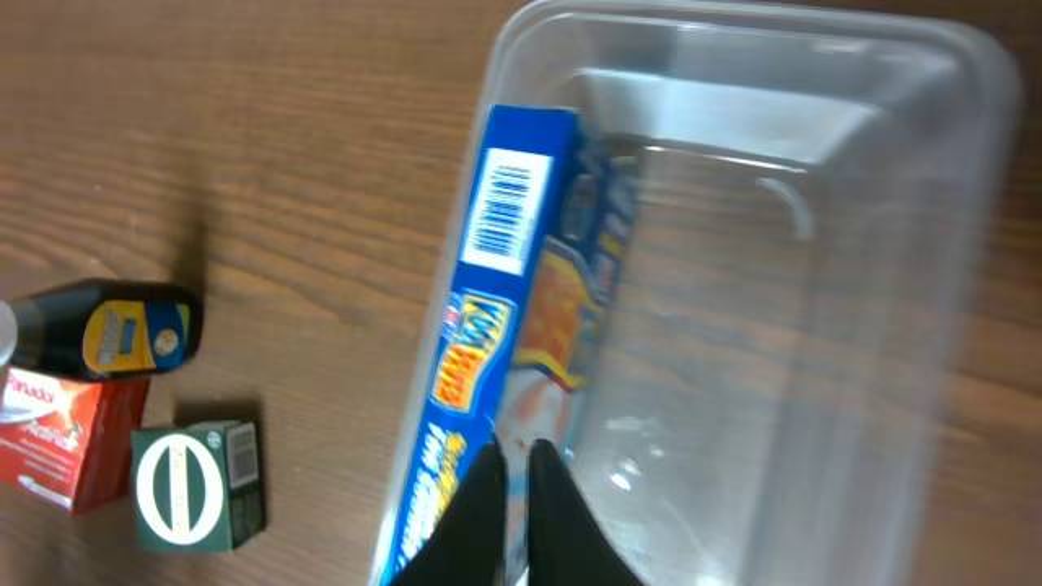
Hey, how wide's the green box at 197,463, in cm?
6.7 cm, roughly.

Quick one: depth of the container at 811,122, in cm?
Looks like 19.1 cm.

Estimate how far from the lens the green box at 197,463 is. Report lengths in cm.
27.0 cm or so.

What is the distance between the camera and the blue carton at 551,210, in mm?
Around 143 mm.

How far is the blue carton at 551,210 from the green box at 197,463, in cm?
They're about 24.2 cm apart.

